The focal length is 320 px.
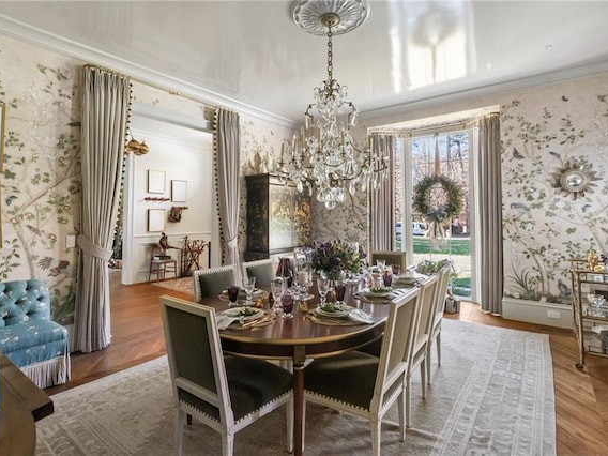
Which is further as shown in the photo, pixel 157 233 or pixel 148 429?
pixel 157 233

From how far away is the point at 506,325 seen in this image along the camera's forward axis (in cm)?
400

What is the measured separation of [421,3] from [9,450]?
11.0ft

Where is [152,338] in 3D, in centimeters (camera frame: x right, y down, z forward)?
(-174, 127, 368)

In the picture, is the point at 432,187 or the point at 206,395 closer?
the point at 206,395

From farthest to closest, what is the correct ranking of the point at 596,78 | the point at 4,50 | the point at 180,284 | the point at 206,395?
the point at 180,284
the point at 596,78
the point at 4,50
the point at 206,395

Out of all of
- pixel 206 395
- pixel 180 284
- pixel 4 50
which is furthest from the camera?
pixel 180 284

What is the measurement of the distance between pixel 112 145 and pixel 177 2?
1.62m

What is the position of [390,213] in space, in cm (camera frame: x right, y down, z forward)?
(142, -24, 530)

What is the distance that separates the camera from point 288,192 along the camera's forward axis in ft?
17.3

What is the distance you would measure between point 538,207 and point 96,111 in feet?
17.1

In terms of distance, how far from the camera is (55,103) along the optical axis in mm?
3146

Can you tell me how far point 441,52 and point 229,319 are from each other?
3310 millimetres

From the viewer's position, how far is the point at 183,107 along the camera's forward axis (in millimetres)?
4212

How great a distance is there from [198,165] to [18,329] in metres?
5.82

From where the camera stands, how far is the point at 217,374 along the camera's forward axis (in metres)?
1.51

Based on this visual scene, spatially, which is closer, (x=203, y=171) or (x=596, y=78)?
(x=596, y=78)

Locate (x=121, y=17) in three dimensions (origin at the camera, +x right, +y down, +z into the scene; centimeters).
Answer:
(-156, -179, 274)

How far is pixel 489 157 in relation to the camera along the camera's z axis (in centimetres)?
449

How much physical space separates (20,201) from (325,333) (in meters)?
3.10

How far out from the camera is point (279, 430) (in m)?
2.10

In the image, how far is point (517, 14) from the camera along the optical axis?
2.68 m

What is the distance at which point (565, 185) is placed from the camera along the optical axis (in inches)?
151
